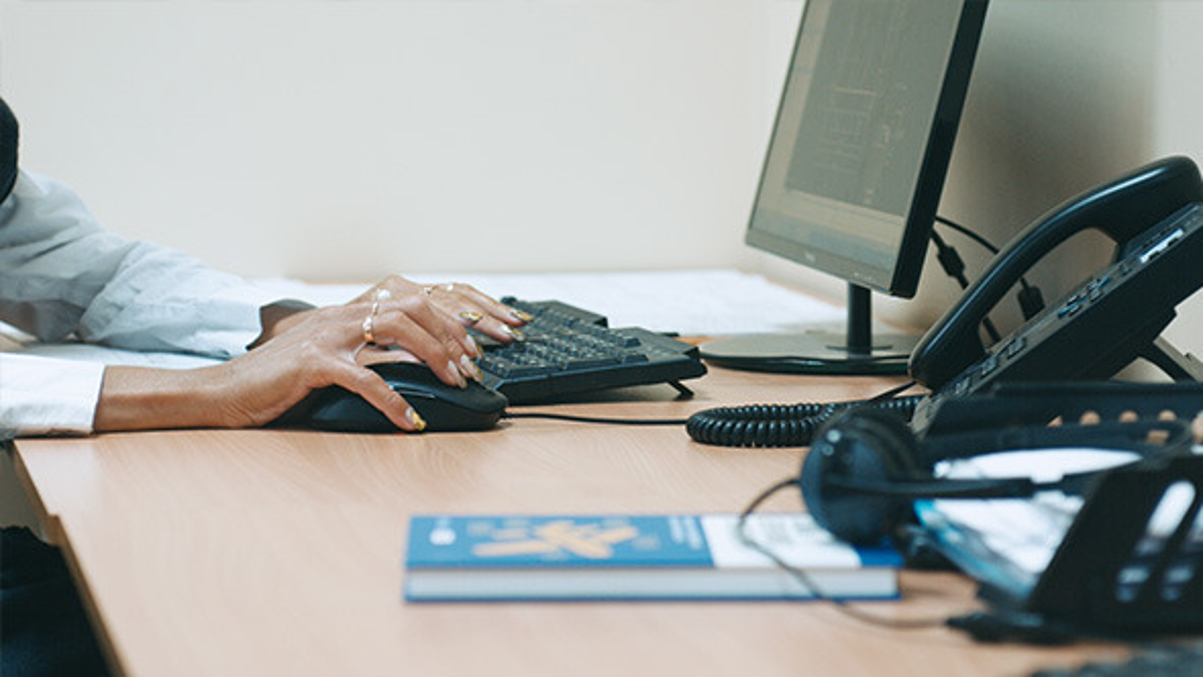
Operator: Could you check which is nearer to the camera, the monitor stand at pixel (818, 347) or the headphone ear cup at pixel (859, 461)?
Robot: the headphone ear cup
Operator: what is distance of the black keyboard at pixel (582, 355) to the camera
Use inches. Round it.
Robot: ~48in
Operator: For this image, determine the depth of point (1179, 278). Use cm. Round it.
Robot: ~100cm
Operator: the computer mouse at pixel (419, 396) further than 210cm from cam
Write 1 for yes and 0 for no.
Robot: 0
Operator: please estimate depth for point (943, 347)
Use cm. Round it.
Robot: ~109cm
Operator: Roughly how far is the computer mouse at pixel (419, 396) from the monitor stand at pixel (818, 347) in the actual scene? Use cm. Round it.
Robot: ~36cm
